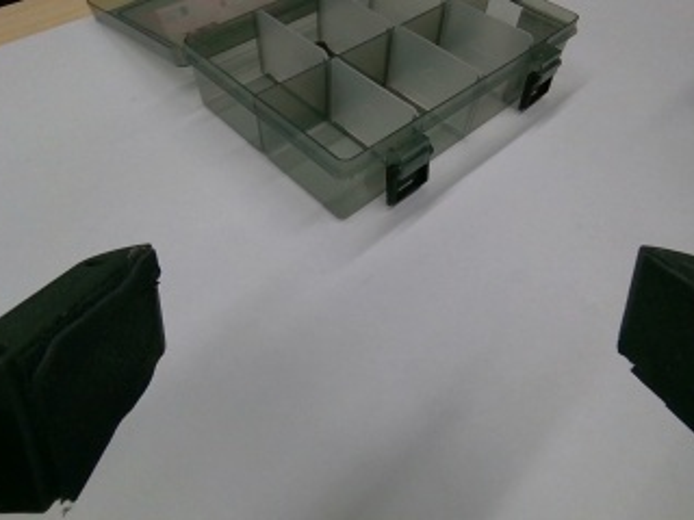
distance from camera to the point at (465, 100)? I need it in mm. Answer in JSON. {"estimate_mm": 234}
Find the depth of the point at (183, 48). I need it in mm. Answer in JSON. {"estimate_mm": 251}
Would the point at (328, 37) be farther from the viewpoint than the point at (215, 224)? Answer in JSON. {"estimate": true}
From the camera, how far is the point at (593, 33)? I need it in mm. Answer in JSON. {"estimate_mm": 347}
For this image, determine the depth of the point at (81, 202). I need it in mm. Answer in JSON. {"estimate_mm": 237}
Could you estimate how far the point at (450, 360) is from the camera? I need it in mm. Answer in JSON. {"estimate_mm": 193}
